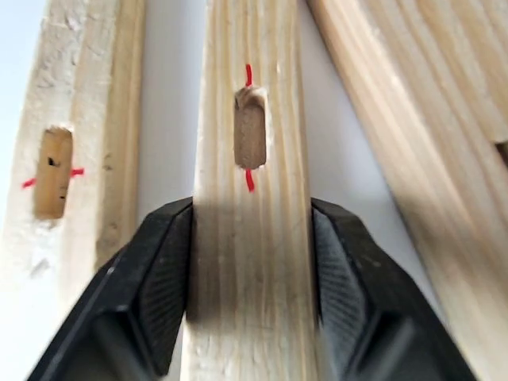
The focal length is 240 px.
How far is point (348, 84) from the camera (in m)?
0.116
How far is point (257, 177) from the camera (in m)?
0.087
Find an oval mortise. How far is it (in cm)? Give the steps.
Pixel: (55, 156)
Edges: (46, 218), (60, 128)
Span in pixels = √((60 - 46)² + (218 - 128)²) = 91 px
Real span ≈ 3.7 cm
Depth = focal length × real span / span in pixels = 240 × 3.7 / 91 = 9.8 cm
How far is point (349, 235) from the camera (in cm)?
6.6
